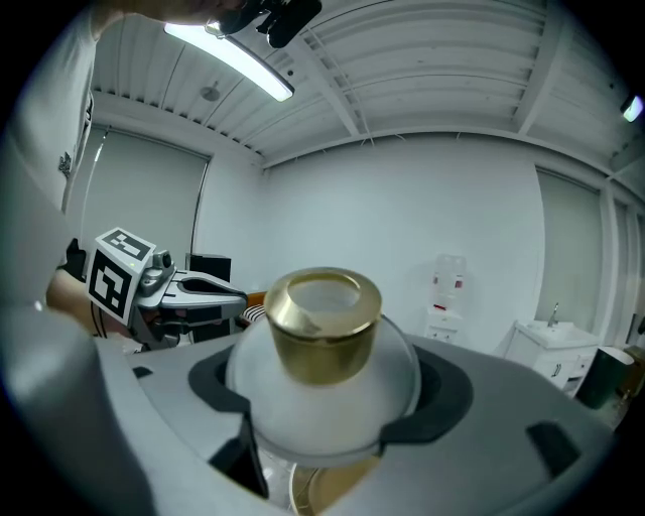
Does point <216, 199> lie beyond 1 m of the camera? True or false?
True.
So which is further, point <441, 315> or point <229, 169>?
Point <229, 169>.
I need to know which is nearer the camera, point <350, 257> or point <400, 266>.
Point <400, 266>.
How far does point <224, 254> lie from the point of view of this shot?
2.45 m.
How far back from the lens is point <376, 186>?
1.76 m.
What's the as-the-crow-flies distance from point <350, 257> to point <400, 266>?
0.62 m.
